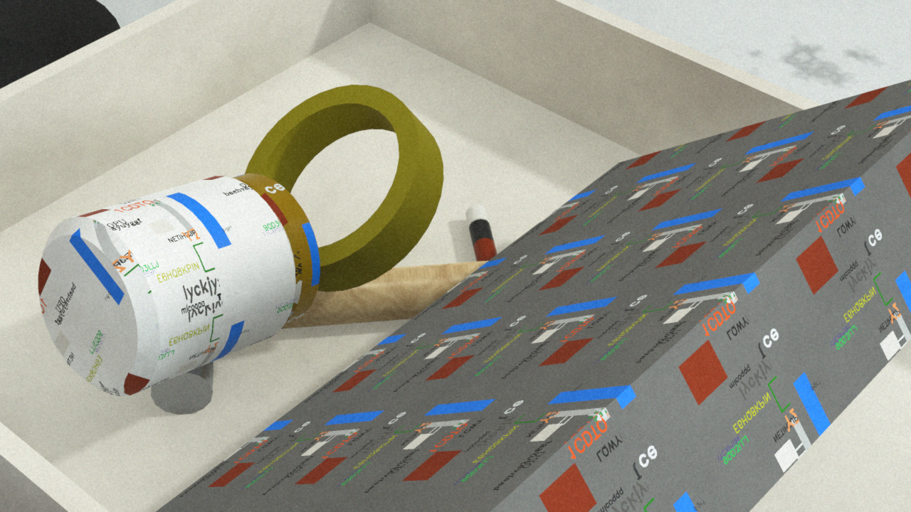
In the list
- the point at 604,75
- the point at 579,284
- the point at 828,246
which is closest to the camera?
the point at 828,246

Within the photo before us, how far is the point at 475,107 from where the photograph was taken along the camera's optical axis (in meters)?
0.84

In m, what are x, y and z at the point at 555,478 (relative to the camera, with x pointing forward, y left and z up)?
(0.398, -0.027, -0.061)

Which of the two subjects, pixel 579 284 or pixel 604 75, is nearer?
pixel 579 284

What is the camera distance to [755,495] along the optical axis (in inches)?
17.41

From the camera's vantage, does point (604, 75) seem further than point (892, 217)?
Yes

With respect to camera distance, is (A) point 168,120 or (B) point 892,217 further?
(A) point 168,120

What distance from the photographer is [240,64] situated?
83.2cm

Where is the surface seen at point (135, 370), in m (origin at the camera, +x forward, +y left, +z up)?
(0.576, 0.126, -0.045)

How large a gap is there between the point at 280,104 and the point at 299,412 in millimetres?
301

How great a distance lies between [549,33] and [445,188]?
106mm

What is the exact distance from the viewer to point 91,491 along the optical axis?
0.62 meters

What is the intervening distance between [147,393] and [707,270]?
11.54 inches

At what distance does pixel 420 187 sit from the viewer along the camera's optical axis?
65.1 cm

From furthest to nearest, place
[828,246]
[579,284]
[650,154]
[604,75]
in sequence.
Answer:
[604,75], [650,154], [579,284], [828,246]

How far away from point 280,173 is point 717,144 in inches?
8.15

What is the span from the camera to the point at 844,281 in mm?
481

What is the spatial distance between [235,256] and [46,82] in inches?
7.72

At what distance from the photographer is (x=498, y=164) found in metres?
0.80

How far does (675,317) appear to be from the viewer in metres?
0.45

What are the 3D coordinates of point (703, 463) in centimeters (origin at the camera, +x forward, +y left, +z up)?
(43.1, -7.3, -6.1)

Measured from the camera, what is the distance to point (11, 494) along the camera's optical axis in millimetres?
557

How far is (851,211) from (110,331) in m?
0.29
